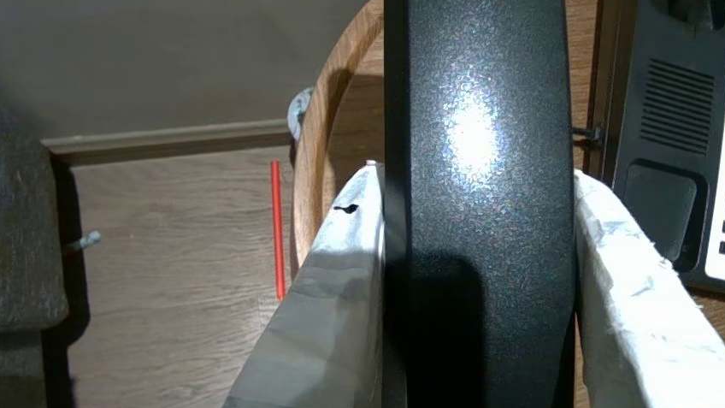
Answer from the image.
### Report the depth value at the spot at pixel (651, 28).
Approx. 30.2 cm

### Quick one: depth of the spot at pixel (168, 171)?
Approx. 91.2 cm

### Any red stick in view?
Yep

